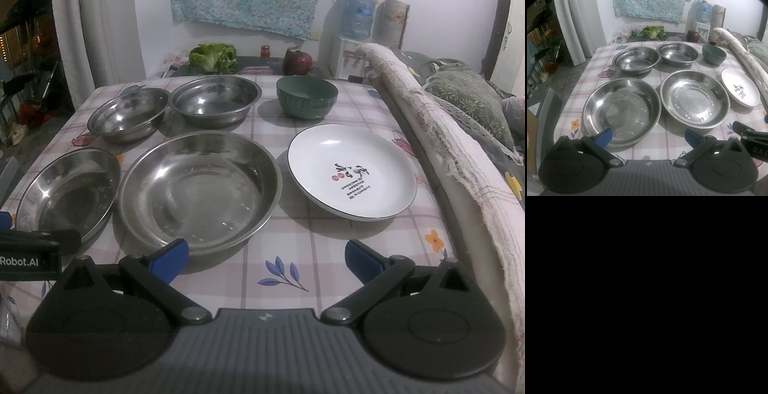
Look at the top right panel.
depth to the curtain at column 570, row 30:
98.7 centimeters
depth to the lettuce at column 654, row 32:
64.9 centimeters
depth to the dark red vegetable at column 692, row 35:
61.9 centimeters
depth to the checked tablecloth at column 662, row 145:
23.6 centimeters
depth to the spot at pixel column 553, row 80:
128.3 centimeters
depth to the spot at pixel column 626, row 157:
22.1 centimeters
